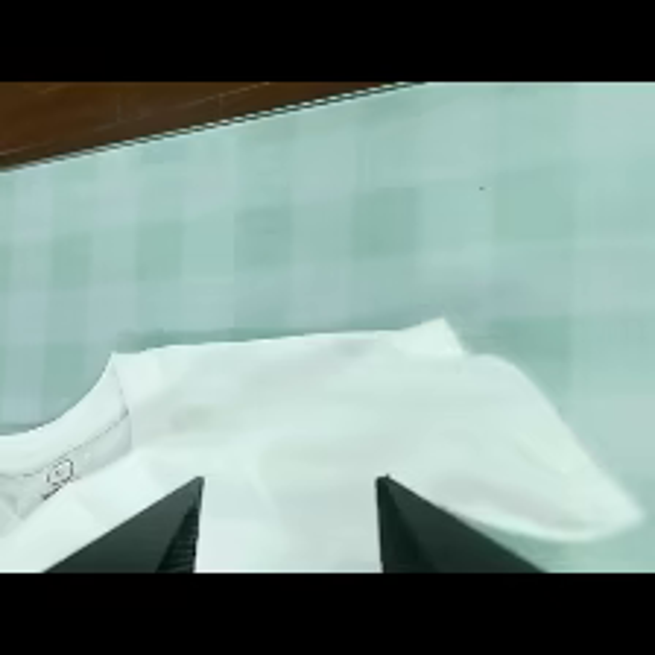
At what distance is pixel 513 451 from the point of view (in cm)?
34.0

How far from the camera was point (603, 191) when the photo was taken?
335mm

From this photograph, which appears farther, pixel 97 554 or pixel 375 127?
pixel 375 127

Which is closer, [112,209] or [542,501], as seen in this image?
[542,501]

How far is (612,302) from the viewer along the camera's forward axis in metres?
0.327

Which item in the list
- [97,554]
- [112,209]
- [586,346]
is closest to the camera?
[97,554]

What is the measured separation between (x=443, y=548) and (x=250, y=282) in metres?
0.294

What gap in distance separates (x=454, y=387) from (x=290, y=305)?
0.110m

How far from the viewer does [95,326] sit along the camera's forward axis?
472 mm

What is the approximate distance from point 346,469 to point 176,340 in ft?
0.469

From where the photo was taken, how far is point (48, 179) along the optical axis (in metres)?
0.509

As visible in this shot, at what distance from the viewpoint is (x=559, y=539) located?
12.83 inches

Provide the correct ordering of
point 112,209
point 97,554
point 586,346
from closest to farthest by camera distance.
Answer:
1. point 97,554
2. point 586,346
3. point 112,209

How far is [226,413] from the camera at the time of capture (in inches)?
16.27

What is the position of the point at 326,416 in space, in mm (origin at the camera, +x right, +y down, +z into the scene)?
(24, 29, 384)

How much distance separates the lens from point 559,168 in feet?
1.132

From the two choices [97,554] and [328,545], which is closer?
[97,554]

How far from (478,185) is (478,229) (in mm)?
24

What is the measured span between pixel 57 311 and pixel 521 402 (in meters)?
0.328

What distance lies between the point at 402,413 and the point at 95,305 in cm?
23.6

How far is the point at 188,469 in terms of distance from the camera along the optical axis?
0.422 m

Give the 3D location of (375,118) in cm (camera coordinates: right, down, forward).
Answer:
(5.4, -14.4, 39.2)

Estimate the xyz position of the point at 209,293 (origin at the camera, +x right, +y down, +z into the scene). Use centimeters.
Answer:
(-4.8, -4.6, 43.1)
